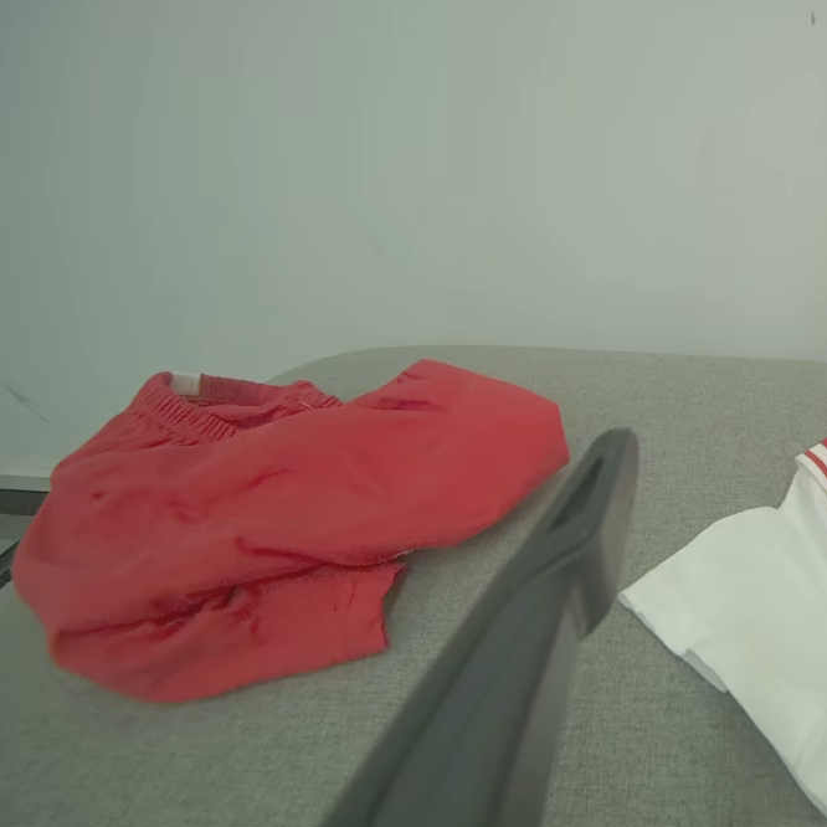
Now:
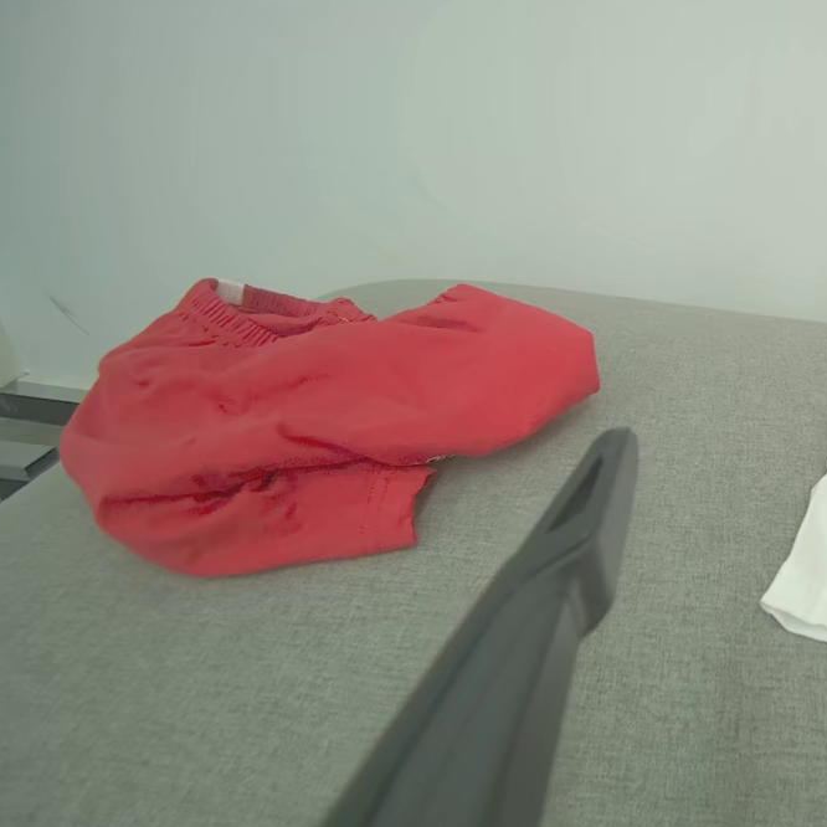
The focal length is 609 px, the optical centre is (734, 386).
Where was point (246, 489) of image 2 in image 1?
[207, 608]
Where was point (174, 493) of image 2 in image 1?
[132, 620]
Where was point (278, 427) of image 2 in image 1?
[236, 540]
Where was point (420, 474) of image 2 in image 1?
[388, 573]
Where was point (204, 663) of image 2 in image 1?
[173, 799]
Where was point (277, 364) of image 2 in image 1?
[236, 463]
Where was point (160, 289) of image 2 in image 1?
[119, 372]
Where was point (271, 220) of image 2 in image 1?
[229, 294]
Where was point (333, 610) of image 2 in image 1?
[304, 729]
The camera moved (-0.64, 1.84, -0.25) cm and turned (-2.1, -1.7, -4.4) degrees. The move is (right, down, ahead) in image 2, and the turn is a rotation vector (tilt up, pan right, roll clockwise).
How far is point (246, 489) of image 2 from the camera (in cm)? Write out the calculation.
Same point in image 1: (207, 608)
Lens distortion: too large to triangulate
Depth by eye ~ 21.3 cm
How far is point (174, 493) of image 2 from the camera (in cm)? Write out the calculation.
Same point in image 1: (132, 620)
Lens distortion: too large to triangulate
Depth by eye ~ 20.6 cm
